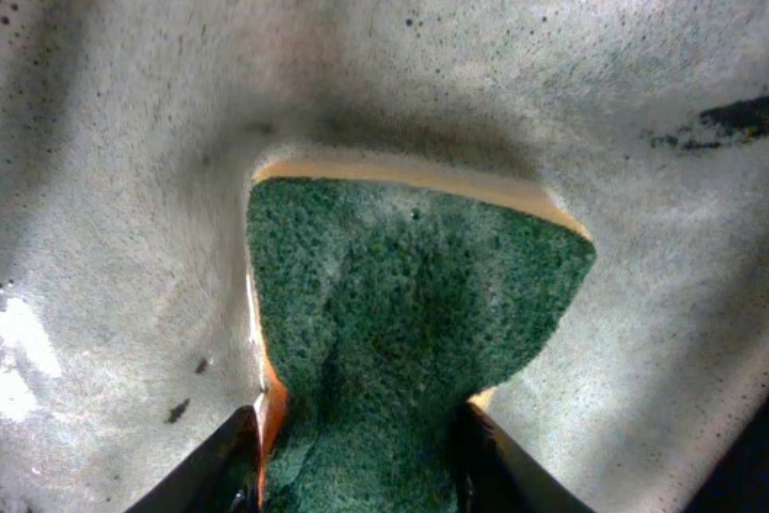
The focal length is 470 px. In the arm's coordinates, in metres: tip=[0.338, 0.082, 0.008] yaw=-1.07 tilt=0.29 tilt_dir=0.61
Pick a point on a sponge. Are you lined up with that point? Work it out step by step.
Sponge: pixel (420, 279)
Spot straight below the gripper: (356, 430)
Gap right in the picture ≈ 0.011 m
Gap up in the picture ≈ 0.034 m
Picture right, in the arm's axes = (cos(yaw), sin(yaw)) = (cos(-1.07), sin(-1.07)) = (0.480, -0.877)
Picture up, in the arm's axes = (-sin(yaw), cos(yaw)) = (0.877, 0.480)
Move = gap right × picture right + gap up × picture up = 0.011 × (0.480, -0.877) + 0.034 × (0.877, 0.480) = (0.035, 0.007) m
Goal = tip + move = (0.338, 0.082) + (0.035, 0.007) = (0.373, 0.089) m
Length of the move = √(0.035² + 0.007²) = 0.036 m
Lined up (within 0.02 m)? 0.036 ≥ 0.02, so no
